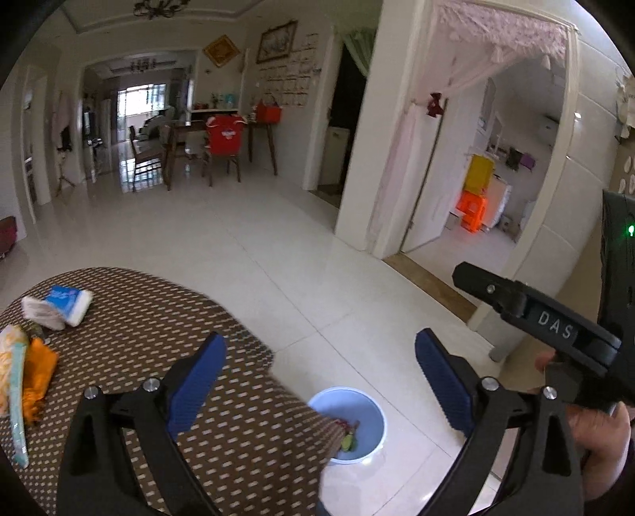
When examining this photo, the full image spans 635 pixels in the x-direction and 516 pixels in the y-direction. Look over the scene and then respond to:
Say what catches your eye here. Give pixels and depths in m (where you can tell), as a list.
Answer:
- brown patterned tablecloth [179,318]: 0.251 m
- doorway [496,167]
- crumpled tissue [42,314]

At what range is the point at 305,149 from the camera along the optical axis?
2.668 metres

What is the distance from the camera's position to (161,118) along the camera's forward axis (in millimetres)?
3466

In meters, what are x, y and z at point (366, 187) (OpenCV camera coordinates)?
(0.342, -0.559, 1.696)

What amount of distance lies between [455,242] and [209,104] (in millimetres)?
4498

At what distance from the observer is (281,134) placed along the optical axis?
2.906 m

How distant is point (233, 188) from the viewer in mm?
2609

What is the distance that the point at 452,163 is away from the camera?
1.833 m

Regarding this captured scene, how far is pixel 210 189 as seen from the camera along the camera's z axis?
2525mm

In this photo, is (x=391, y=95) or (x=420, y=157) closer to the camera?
(x=391, y=95)

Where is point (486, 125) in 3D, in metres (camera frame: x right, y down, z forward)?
(2.300, -1.918, 2.366)

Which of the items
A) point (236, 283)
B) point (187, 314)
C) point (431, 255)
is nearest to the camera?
point (187, 314)

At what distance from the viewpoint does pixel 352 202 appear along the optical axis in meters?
1.841

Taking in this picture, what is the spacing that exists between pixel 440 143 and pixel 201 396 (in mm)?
2022

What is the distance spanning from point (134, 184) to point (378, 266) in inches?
117.91

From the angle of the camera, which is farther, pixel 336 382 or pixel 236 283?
pixel 236 283

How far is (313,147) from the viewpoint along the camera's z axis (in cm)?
261.7

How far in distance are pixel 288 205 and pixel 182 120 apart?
3.190 meters
